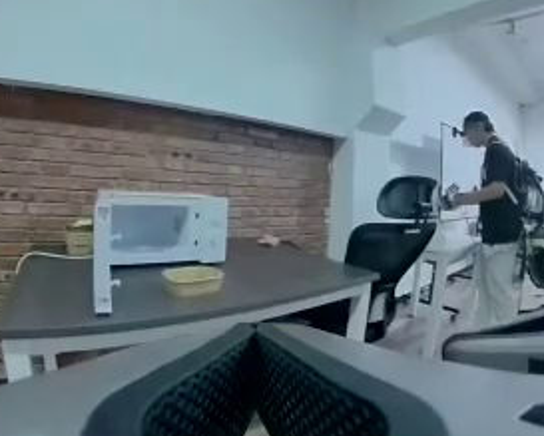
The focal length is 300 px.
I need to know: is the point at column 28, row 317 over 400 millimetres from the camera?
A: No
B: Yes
B
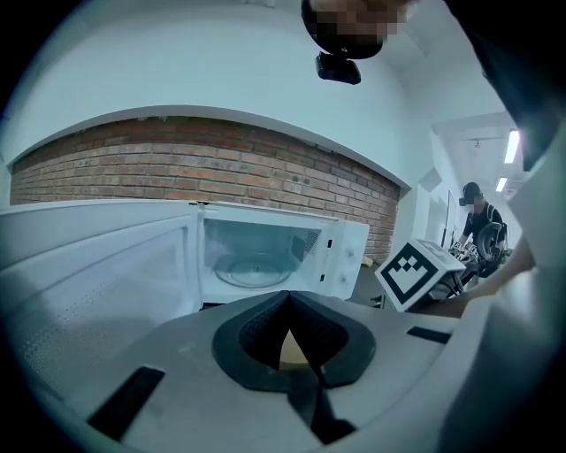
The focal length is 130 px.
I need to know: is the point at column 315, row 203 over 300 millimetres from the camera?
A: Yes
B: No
A
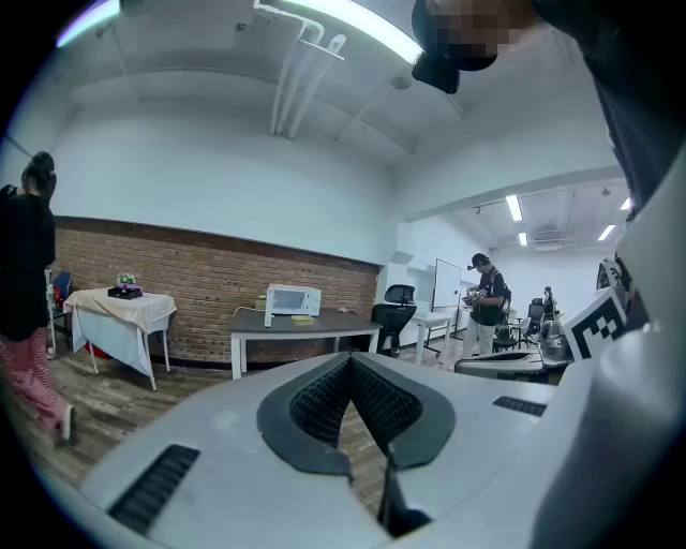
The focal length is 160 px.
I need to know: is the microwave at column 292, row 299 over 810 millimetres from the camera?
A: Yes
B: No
A
